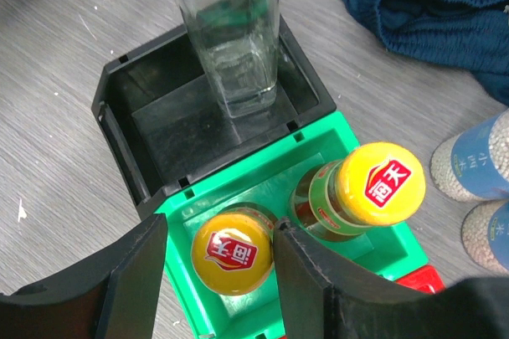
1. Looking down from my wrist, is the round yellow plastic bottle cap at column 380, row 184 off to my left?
no
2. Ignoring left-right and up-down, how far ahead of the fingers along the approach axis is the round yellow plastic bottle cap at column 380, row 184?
~0.5 centimeters
